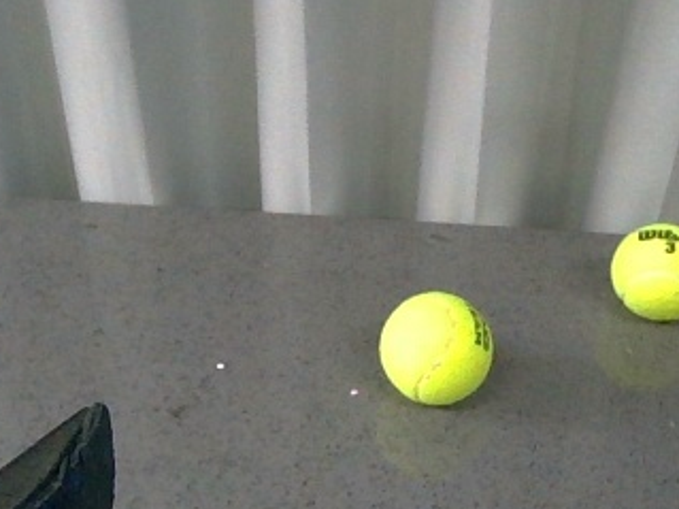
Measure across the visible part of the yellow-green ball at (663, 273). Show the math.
Real span ≈ 6.6 cm
Edge pixels: (663, 224), (663, 320)
Span in pixels = 320 - 224 = 96 px
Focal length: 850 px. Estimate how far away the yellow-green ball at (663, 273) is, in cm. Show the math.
Depth = focal length × real span / span in pixels = 850 × 6.6 / 96 = 58.4 cm
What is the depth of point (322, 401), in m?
0.511
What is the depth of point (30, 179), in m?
0.741
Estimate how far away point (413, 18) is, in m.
0.635
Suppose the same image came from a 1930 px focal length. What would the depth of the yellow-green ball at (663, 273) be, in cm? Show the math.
Depth = focal length × real span / span in pixels = 1930 × 6.6 / 96 = 132.7 cm
